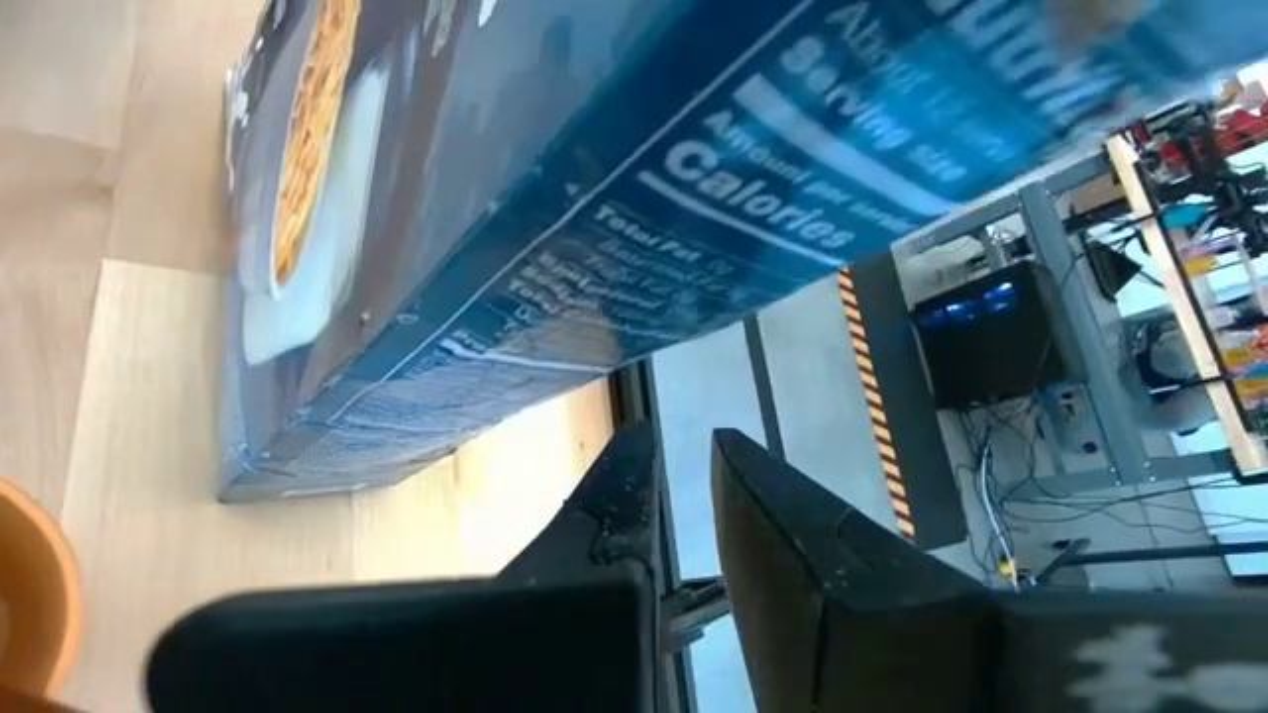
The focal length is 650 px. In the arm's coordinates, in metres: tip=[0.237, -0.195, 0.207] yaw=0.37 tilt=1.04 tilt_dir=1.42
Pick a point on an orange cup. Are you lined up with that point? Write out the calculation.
Orange cup: pixel (42, 597)
Where the gripper would land if it went straight down: (306, 594)
Offset right in the image: about -0.077 m
Offset up in the image: about -0.016 m
Image right, in the arm's axes = (cos(yaw), sin(yaw)) = (cos(0.37), sin(0.37)) = (0.932, 0.362)
Image up, in the arm's axes = (-sin(yaw), cos(yaw)) = (-0.362, 0.932)
Move = offset right * image right + offset up * image up = -0.077 * (0.932, 0.362) + (-0.016) * (-0.362, 0.932) = (-0.066, -0.043) m
New position = tip + move = (0.237, -0.195) + (-0.066, -0.043) = (0.171, -0.238) m
Length of the move = sqrt((-0.066)^2 + (-0.043)^2) = 0.079 m
Lined up (within 0.02 m)? 0.079 >= 0.02, so no
